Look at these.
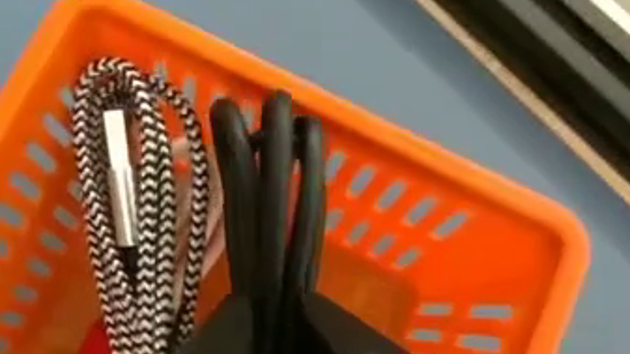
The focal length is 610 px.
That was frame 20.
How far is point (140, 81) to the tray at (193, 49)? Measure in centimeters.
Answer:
about 1.2 centimetres
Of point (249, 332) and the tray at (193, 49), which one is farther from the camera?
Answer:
the tray at (193, 49)
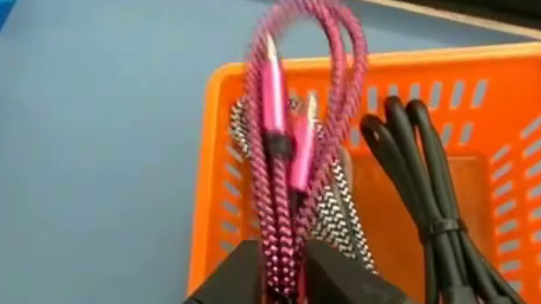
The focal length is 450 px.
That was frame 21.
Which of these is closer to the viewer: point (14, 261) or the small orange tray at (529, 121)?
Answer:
the small orange tray at (529, 121)
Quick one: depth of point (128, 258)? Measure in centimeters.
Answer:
about 20.2 centimetres
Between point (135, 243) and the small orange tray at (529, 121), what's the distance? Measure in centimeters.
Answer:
about 16.5 centimetres
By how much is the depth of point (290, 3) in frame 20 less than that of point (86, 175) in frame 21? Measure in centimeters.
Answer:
3.5 centimetres
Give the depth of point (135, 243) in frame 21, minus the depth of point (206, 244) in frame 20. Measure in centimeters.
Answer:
8.5 centimetres
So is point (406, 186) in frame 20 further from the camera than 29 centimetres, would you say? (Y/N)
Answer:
N
